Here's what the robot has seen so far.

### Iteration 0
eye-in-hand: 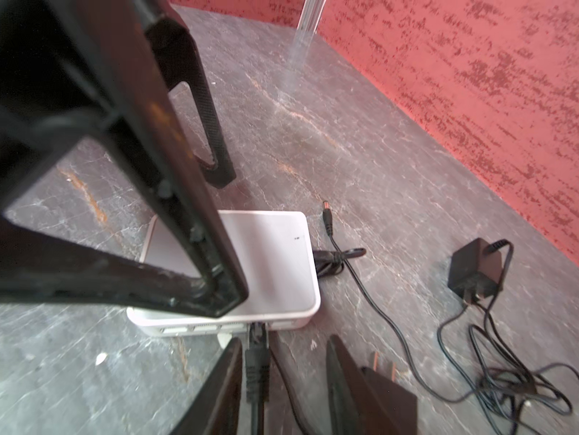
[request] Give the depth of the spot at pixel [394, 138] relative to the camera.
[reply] Depth: 40.3 cm.
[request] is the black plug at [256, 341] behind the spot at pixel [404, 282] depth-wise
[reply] No

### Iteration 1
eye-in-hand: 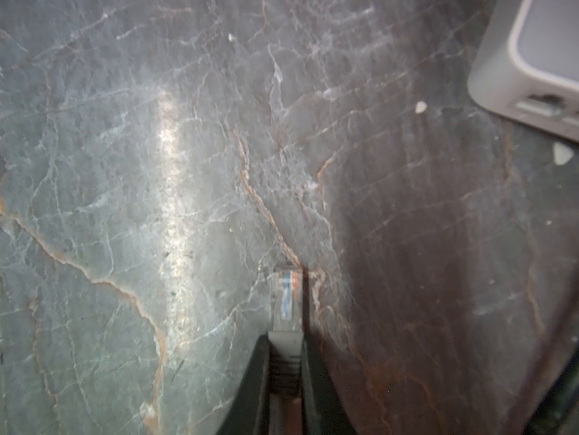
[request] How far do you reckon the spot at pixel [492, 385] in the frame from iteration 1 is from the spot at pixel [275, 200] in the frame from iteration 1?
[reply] approx 11.5 cm
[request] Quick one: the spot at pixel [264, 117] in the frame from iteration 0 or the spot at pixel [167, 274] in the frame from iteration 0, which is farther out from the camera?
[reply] The farther one is the spot at pixel [264, 117] in the frame from iteration 0.

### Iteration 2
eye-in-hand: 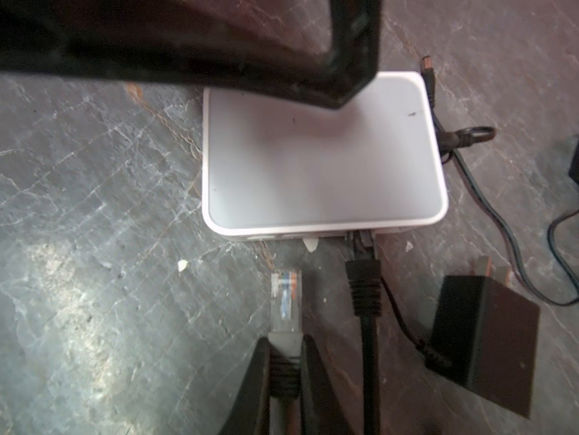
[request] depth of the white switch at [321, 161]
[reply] About 10.4 cm from the camera.
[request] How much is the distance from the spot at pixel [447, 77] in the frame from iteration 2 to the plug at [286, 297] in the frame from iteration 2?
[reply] Roughly 19.2 cm in a straight line.

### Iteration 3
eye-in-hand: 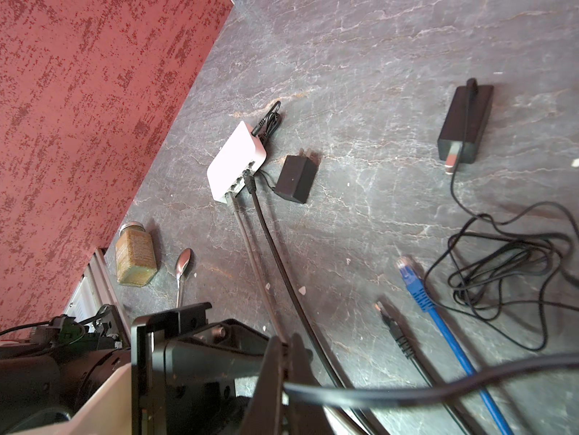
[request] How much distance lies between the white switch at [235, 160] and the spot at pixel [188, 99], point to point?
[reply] Best guess: 33.1 cm.
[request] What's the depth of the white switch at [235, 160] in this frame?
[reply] 35.7 cm, roughly.
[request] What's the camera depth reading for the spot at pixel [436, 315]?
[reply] Depth: 19.3 cm.
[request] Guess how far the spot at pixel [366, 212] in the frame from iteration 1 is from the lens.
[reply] Close to 10.1 cm.
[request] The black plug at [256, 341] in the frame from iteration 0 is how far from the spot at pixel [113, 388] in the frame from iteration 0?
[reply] I get 7.3 cm.
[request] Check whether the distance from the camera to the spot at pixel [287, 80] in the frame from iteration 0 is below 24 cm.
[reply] No
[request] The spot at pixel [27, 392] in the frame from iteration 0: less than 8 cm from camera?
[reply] No
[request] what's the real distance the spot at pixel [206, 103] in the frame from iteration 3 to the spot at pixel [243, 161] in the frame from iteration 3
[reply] approx 26.1 cm
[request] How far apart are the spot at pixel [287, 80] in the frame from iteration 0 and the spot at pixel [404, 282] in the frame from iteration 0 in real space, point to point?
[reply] 32.9 cm
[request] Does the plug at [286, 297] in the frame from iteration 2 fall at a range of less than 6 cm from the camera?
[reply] No
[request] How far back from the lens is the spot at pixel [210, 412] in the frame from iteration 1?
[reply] Maybe 9.8 cm.
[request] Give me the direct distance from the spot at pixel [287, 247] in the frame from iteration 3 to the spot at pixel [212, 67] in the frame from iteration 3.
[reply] It's about 47.6 cm.
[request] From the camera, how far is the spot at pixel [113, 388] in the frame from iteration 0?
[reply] 12.0 cm, roughly.
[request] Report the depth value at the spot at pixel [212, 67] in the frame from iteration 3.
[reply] The spot at pixel [212, 67] in the frame from iteration 3 sits about 55.4 cm away.
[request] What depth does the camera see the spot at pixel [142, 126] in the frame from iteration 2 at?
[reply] 11.7 cm.
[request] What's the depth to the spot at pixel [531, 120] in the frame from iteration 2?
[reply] It's 19.6 cm away.
